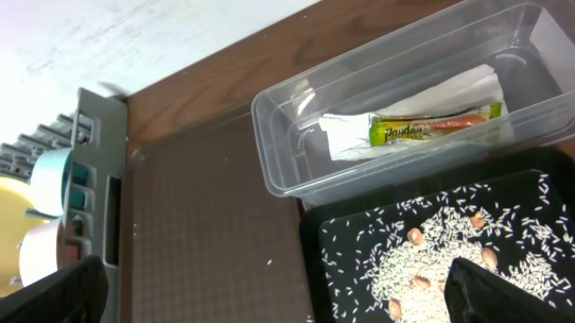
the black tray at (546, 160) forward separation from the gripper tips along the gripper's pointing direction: 9 inches
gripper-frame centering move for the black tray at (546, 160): Right: 11 inches, down: 3 inches
